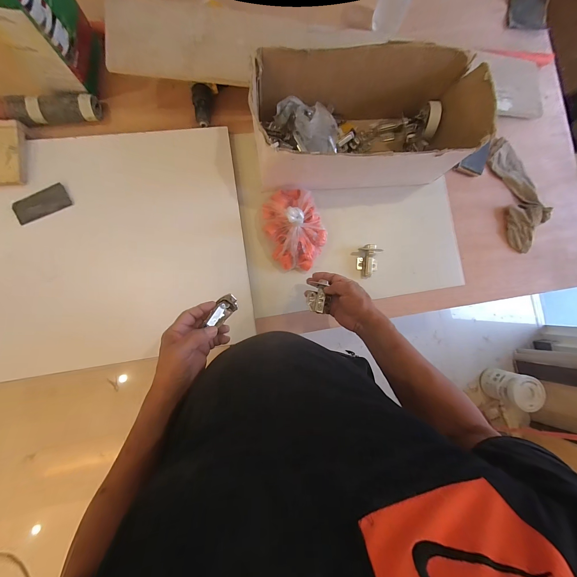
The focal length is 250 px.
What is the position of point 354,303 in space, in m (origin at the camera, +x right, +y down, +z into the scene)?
(0.120, 0.027, 0.460)

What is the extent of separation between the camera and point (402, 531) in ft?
0.483

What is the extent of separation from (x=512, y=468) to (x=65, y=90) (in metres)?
0.934

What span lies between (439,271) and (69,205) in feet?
2.946

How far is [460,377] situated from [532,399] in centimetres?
30.5

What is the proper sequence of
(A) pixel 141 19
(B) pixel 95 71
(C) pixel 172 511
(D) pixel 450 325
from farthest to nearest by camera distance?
(D) pixel 450 325 > (B) pixel 95 71 > (A) pixel 141 19 > (C) pixel 172 511

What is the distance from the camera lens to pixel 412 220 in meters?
0.657

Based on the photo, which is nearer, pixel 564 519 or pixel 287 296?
pixel 564 519

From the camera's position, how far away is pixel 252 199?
0.619 m

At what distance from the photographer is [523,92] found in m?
0.686

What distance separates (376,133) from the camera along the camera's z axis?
2.178 feet

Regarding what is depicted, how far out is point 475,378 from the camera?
1458 mm

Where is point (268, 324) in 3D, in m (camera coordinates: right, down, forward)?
(-0.048, 0.083, 0.588)

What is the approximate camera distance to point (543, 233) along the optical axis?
681 millimetres

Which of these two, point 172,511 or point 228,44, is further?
point 228,44

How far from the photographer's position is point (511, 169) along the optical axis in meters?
0.690

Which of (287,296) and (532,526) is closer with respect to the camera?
(532,526)

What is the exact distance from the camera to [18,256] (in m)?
0.575

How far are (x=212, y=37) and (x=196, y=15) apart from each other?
0.137 ft

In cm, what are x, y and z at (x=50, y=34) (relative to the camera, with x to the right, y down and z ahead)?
(-44.1, -47.0, 46.9)

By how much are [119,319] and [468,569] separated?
813 mm

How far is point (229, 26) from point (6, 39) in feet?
1.341

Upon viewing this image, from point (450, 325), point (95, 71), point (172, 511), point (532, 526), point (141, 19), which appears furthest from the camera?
point (450, 325)
